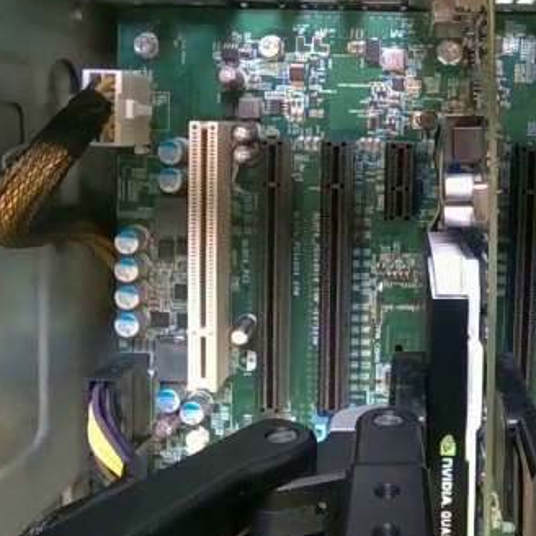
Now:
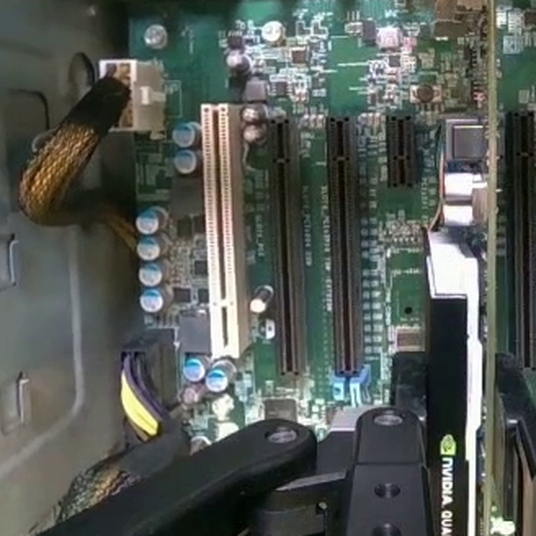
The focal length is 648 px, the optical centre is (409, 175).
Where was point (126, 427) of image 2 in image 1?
[91, 462]
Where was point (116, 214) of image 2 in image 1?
[94, 232]
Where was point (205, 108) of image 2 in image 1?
[193, 125]
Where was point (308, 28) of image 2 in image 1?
[308, 44]
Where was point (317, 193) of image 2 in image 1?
[309, 220]
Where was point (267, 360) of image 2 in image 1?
[246, 392]
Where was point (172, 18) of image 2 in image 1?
[164, 26]
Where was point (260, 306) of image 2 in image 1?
[242, 337]
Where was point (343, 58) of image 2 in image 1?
[344, 78]
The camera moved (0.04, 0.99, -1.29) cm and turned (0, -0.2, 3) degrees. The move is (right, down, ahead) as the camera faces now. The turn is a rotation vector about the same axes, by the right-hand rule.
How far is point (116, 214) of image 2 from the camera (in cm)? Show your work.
In image 1: (94, 232)
Lens distortion: small
Corrected for the turn = (94, 232) rotated by (0, 0.2, -3) degrees = (100, 248)
Shift in y = 248 - 214 = 34 px
Pixels from centre = 248 - 175 = 73 px
Depth = (focal length * move down - pixels from centre * move ahead) / shift = (648 * 0.99 - 73 * (-1.29)) / 34 = (641.52 - (-94.17)) / 34 = 735.69 / 34 = 21.6 cm
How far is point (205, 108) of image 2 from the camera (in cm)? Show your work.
In image 1: (193, 125)
Lens distortion: small
Corrected for the turn = (193, 125) rotated by (0, 0.2, -3) degrees = (193, 136)
Shift in y = 136 - 108 = 28 px
Pixels from centre = 136 - 175 = -39 px
Depth = (focal length * move down - pixels from centre * move ahead) / shift = (648 * 0.99 - (-39) * (-1.29)) / 28 = (641.52 - 50.31) / 28 = 591.21 / 28 = 21.1 cm
